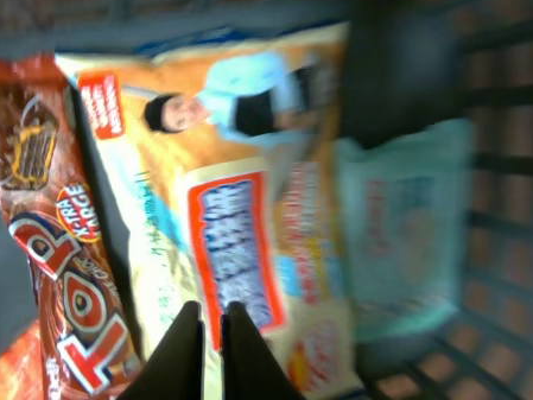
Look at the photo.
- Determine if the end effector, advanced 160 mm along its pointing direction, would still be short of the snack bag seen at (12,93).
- No
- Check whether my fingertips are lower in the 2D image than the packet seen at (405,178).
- Yes.
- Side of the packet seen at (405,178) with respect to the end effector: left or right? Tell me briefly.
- That's right.
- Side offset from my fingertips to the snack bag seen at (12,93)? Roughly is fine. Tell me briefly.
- For the snack bag seen at (12,93): 88 mm left.
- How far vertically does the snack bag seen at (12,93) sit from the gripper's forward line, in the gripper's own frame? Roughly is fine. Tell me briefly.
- Just 34 mm up.
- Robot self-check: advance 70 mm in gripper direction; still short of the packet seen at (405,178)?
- Yes
